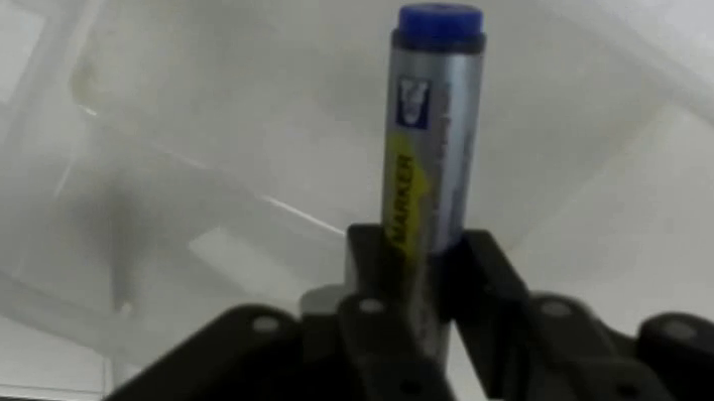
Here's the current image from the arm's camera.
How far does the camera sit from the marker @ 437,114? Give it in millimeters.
146mm
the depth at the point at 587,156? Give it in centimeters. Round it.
25cm
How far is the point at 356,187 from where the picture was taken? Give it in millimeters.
243mm
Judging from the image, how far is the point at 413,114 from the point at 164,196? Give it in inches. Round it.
5in
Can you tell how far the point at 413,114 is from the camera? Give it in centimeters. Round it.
15cm
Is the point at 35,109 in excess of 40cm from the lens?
No
